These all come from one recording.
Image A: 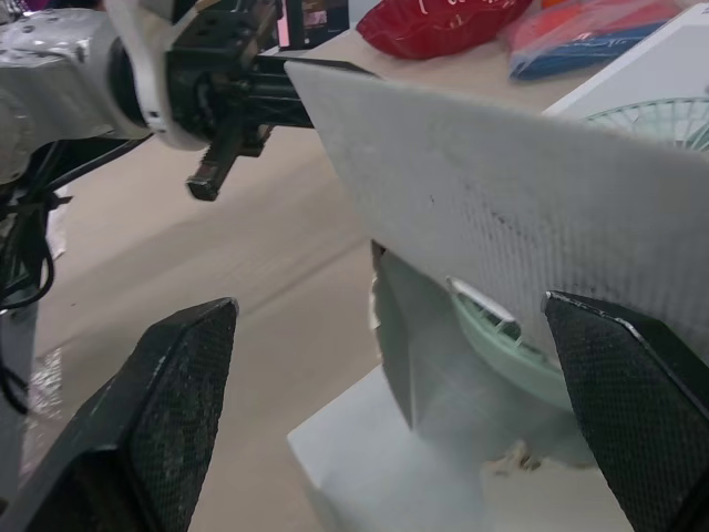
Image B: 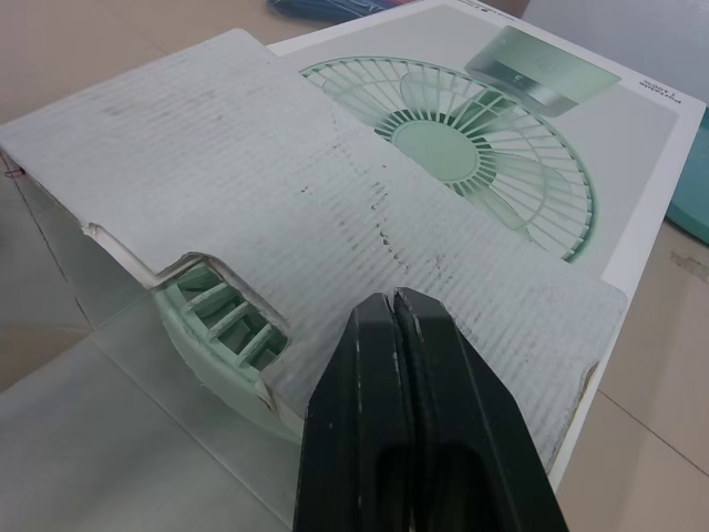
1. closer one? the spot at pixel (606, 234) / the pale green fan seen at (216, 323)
The pale green fan seen at (216, 323).
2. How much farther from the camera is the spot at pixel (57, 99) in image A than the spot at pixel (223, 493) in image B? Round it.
7 centimeters.
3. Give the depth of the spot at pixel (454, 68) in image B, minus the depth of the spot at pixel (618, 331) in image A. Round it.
11 centimeters.
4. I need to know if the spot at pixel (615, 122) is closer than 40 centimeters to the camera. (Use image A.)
Yep.
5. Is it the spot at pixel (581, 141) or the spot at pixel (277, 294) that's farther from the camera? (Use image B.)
The spot at pixel (581, 141).
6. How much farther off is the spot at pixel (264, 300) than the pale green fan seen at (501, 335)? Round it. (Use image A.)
18 centimeters.
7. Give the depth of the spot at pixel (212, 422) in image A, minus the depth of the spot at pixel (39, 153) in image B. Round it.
-3 centimeters.
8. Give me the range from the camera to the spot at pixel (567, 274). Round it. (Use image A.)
9 centimeters.
